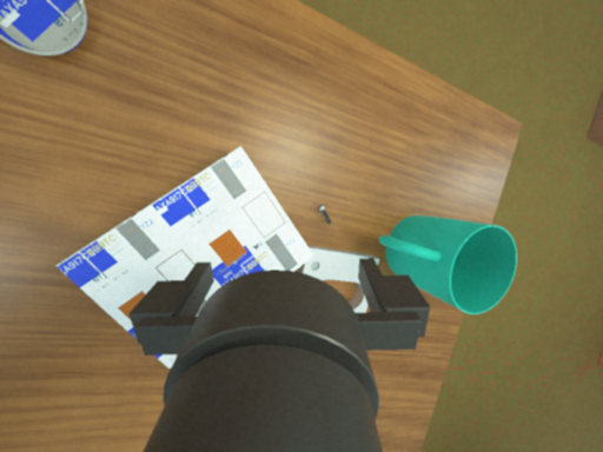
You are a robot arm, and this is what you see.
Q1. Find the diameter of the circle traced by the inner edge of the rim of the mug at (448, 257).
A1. 0.083 m

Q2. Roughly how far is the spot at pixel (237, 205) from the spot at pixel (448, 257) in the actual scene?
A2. 0.187 m

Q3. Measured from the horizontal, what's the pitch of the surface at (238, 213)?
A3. 0°

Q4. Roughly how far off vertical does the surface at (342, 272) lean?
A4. 90°

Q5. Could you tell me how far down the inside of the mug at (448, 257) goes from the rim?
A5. 0.084 m

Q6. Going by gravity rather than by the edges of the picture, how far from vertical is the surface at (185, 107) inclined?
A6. 90°

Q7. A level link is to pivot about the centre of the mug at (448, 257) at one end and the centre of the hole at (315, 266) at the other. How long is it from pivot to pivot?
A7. 0.138 m

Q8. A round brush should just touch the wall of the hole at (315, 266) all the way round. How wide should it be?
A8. 0.010 m

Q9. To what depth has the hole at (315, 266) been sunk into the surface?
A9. 0.005 m

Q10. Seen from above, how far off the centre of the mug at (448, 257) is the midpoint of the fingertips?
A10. 0.203 m

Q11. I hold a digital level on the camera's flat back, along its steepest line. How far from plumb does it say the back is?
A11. 68°

